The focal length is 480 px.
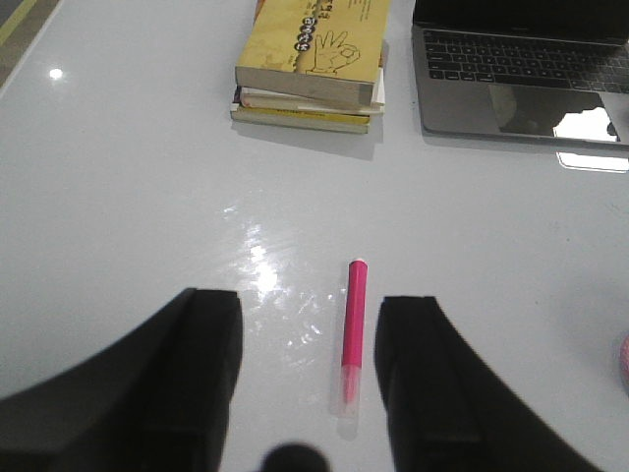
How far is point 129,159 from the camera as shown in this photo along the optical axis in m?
0.493

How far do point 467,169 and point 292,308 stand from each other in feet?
0.807

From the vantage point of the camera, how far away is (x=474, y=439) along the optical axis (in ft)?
0.234

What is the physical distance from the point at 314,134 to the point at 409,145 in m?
0.106

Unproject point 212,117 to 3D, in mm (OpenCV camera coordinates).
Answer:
(-114, -108, 539)

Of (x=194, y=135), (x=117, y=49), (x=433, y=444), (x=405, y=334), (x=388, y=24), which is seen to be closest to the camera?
(x=433, y=444)

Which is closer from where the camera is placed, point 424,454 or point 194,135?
point 424,454

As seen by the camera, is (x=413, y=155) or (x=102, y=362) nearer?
(x=102, y=362)

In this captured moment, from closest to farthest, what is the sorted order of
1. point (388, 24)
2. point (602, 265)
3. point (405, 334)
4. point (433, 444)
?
1. point (433, 444)
2. point (405, 334)
3. point (602, 265)
4. point (388, 24)

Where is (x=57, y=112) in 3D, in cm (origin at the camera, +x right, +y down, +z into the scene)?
(-28.0, -11.0, 52.8)

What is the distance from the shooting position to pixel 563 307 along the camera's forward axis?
1.384ft

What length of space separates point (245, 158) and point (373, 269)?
0.181 meters

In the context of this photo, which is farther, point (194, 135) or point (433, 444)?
point (194, 135)

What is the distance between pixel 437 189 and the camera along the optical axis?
0.495 m

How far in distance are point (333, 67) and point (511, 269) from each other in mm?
263

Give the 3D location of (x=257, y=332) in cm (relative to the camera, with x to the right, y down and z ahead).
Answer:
(-4.6, 9.6, 39.0)

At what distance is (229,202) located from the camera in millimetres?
468

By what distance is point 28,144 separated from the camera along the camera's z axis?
1.632 ft

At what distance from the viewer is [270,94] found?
514 mm

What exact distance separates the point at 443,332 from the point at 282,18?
0.518 metres

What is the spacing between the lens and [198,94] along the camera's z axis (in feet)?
1.836

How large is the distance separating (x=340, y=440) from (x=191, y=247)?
20.5 cm

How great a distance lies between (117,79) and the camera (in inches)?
22.35
